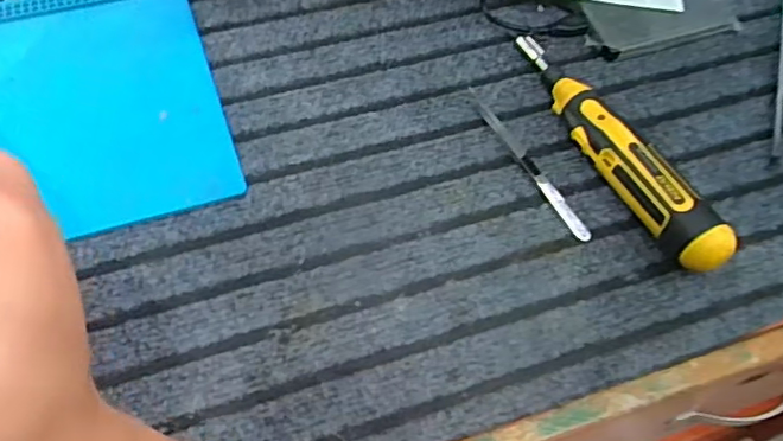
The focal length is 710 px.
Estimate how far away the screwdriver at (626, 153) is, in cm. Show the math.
Opposite edges: (514, 41), (730, 259)
Real span across the line of sight ≈ 20.6 cm
Span in pixels = sqrt((730 - 514)^2 + (259 - 41)^2) = 307 px
Distance from the camera = focal length * real span / span in pixels = 710 * 20.6 / 307 = 47.6 cm
